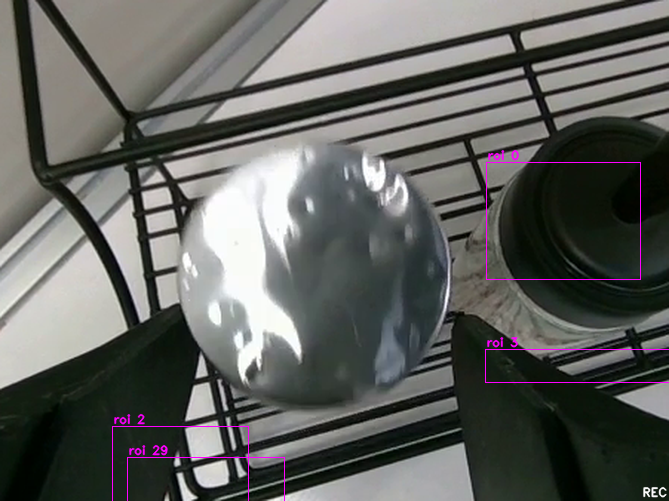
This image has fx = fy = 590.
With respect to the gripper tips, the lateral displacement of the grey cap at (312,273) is 1mm left.
